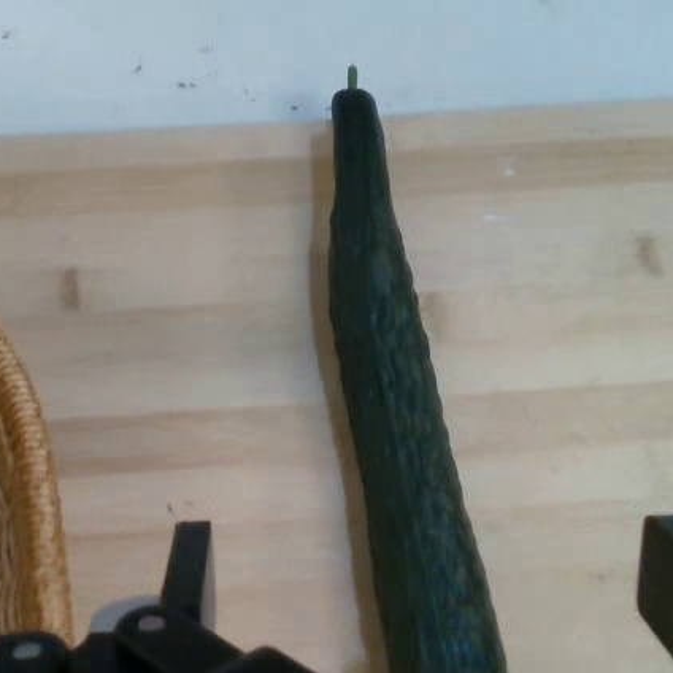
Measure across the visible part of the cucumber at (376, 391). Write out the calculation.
Real size ≈ 3.5 cm
Endpoints: (344, 397), (435, 381)
Size in the image = √((435 - 344)² + (397 - 381)²) = 92 px
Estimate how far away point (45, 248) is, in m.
0.418
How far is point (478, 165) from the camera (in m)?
0.436
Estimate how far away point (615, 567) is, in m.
0.365
